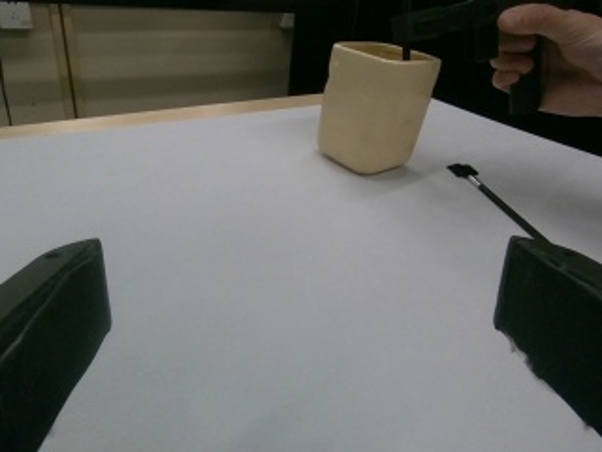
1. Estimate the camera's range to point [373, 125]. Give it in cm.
Roughly 38.2 cm from the viewpoint.
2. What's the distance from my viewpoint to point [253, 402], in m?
Roughly 0.187 m.
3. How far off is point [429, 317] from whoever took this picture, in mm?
About 257 mm.
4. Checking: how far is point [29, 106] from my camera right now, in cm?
Roughly 126.0 cm from the viewpoint.
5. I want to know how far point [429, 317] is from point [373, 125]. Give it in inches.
They're about 7.7 in apart.
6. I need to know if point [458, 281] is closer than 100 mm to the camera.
no
